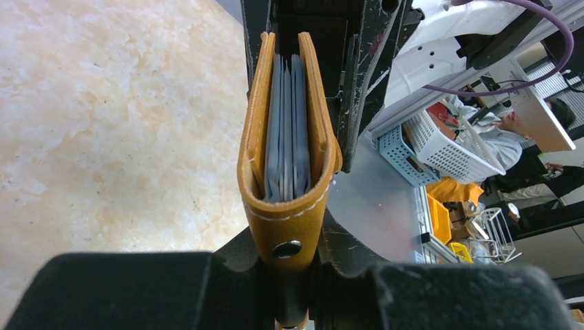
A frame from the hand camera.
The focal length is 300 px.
The point at (174,51) lies at roughly 51.6 centimetres from the camera.
Along the viewing axis, the point at (371,166) lies beyond the point at (167,227) by 46.6 centimetres.
From the lens, the point at (538,227) is about 382.1 centimetres away.
The distance between the lens and the point at (149,192) is 37.5 centimetres.
From the viewpoint of this photo, the point at (439,242) is 83.2 centimetres away.
